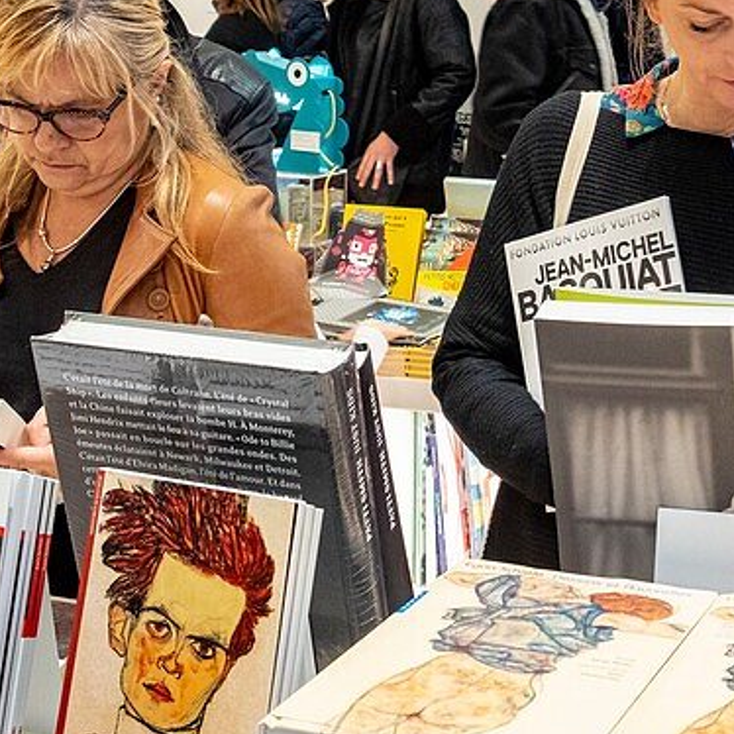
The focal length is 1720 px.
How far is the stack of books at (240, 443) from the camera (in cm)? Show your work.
Endpoints: (59, 486), (394, 486)
Real size ≈ 23.0 cm
Apparent size = 394 − 59 = 335 px
Distance = focal length × real size ÷ apparent size = 1720 × 23.0 ÷ 335 = 118.1 cm
